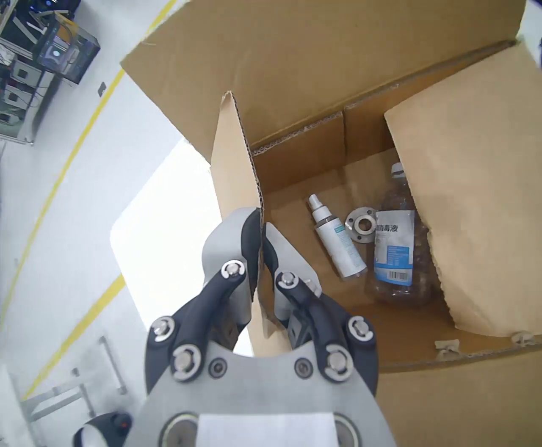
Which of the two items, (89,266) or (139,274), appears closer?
(139,274)

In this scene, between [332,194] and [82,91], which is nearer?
[332,194]

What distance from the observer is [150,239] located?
20.49 inches

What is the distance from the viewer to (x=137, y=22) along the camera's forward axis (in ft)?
5.113

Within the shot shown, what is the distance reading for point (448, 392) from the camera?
0.141 metres

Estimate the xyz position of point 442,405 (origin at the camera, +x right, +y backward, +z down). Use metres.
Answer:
(0.143, -0.142, 0.144)

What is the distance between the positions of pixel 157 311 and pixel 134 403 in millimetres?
1588

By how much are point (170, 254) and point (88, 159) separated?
1.935 m

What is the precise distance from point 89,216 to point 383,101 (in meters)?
2.193

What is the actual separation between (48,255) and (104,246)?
1.071 m

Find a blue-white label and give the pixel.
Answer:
[395,248]

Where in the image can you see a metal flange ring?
(360, 222)

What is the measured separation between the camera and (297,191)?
360 millimetres

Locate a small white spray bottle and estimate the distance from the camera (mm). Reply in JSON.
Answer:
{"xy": [337, 238], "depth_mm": 297}

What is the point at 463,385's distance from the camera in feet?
0.450

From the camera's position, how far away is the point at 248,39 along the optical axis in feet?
0.464

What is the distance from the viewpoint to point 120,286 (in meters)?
1.482

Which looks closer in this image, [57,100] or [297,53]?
[297,53]

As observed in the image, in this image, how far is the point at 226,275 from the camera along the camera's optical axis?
7.8cm

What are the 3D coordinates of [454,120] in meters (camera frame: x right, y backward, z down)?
(0.168, -0.165, -0.092)
